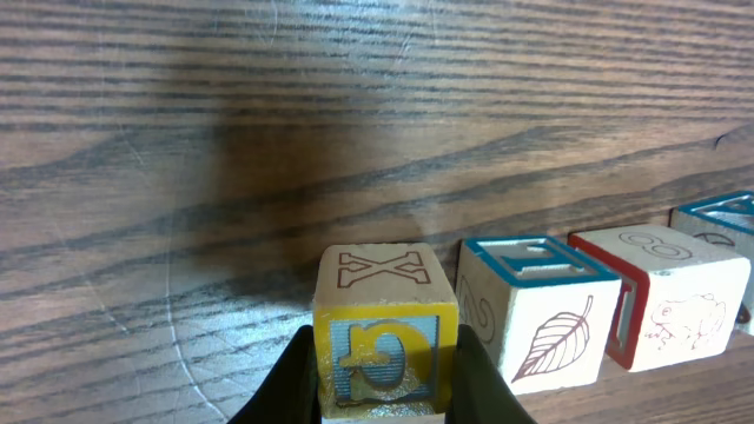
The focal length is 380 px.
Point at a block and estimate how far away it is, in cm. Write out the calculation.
Position in the image: (385, 305)
Opposite edges: (315, 330), (457, 330)
Apparent size = 457 - 315 = 142 px
True size ~ 2.9 cm
Distance = focal length * true size / apparent size = 380 * 2.9 / 142 = 7.8 cm
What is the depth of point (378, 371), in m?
0.08
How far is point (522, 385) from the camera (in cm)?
9.3
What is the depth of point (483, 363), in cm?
7.3
